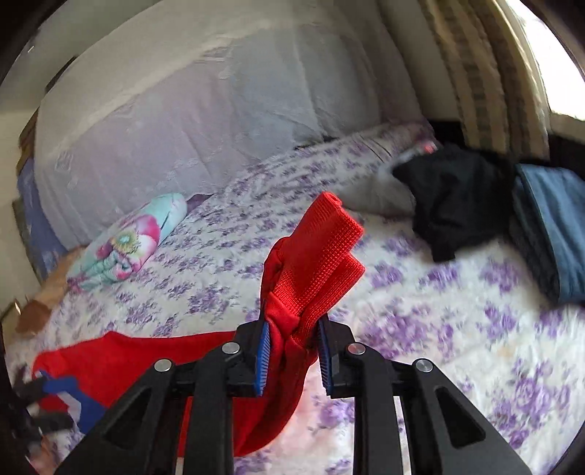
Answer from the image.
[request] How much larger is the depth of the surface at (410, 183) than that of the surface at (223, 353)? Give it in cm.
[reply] Depth difference is 21.8 cm.
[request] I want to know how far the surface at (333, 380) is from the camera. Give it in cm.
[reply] Maybe 6.5 cm.
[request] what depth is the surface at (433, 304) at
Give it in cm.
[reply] Close to 18.4 cm.
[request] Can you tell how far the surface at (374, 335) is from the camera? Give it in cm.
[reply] About 17.9 cm from the camera.
